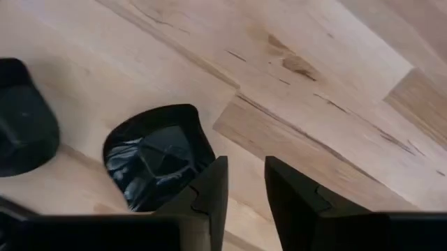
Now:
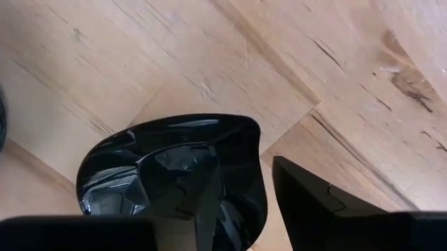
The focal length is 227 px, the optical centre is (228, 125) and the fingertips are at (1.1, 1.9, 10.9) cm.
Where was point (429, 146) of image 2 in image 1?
[322, 103]
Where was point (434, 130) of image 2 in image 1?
[322, 92]
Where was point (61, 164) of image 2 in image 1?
[93, 151]
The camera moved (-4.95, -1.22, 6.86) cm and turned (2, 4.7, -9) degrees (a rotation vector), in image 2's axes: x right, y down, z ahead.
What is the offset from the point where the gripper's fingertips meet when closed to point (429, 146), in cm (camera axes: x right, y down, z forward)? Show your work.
Match in image 1: (322, 103)
Lens distortion: small
With the camera's turn undone = (322, 103) rotated by (-2, -4.7, 9) degrees = (302, 125)
Shift in x = 302 - 429 = -127 px
Pixels from centre = 302 - 228 = 74 px
Depth = (focal length * move right - pixels from centre * move ahead) / shift = (227 * (-4.95) - 74 * 6.86) / (-127) = (-1123.65 - 507.64) / (-127) = -1631.29 / (-127) = 12.8 cm
Right of the camera: about 11.5 cm
Down from the camera: about 1.2 cm
From the fingertips = (right, down, depth) - fingertips = (11.5, 1.2, 12.8) - (1.1, 1.9, 10.9) = (10.4, -0.7, 1.9) cm
Between the fingers? no
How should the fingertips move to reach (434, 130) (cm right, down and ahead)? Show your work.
Match in image 1: (322, 92)
Lens distortion: small
With the camera's turn undone = (322, 92) rotated by (-2, -4.7, 9) degrees = (304, 114)
Shift in x = 304 - 434 = -130 px
Pixels from centre = 304 - 228 = 76 px
Depth = (focal length * move right - pixels from centre * move ahead) / shift = (227 * (-4.95) - 76 * 6.86) / (-130) = (-1123.65 - 521.36) / (-130) = -1645.01 / (-130) = 12.7 cm
Right of the camera: about 11.7 cm
Down from the camera: about 0.2 cm
From the fingertips = (right, down, depth) - fingertips = (11.7, 0.2, 12.7) - (1.1, 1.9, 10.9) = (10.6, -1.7, 1.8) cm
Between the fingers? no
